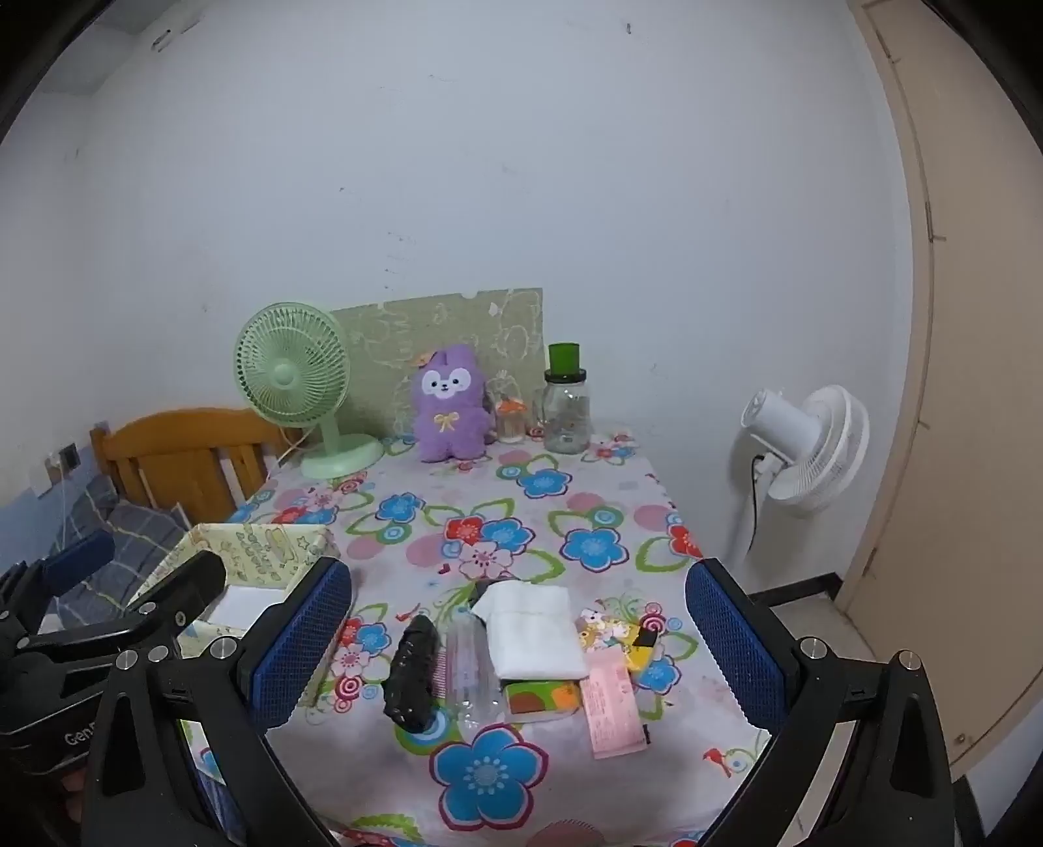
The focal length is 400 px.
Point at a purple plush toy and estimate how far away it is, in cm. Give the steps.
Location: (450, 425)
Edges: (416, 412), (483, 397)
Apparent size = sqrt((483 - 416)**2 + (412 - 397)**2) = 69 px
Actual size ~ 12.3 cm
Distance = focal length * actual size / apparent size = 400 * 12.3 / 69 = 71.3 cm
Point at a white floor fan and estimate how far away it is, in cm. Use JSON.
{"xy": [816, 442], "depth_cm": 61.3}
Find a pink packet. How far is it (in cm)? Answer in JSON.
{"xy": [610, 704], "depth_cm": 24.5}
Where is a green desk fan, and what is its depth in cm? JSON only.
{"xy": [291, 351], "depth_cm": 53.3}
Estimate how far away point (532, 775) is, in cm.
21.2
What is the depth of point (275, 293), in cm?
69.0
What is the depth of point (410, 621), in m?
0.361
